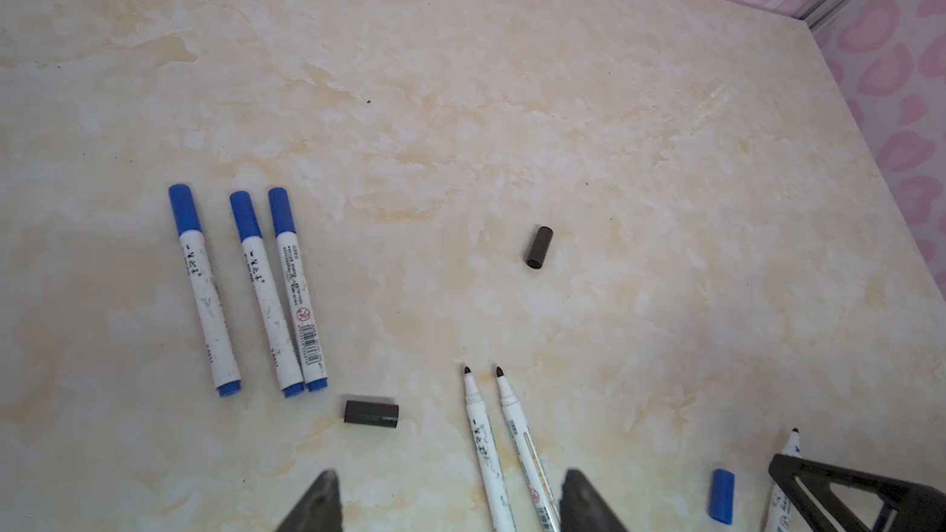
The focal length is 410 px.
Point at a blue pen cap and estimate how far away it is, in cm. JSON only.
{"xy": [280, 203], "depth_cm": 28.9}
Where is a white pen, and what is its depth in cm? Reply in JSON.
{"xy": [477, 411], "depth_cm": 27.8}
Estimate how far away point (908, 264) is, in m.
0.492
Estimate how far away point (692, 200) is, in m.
0.425
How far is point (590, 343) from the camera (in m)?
0.334
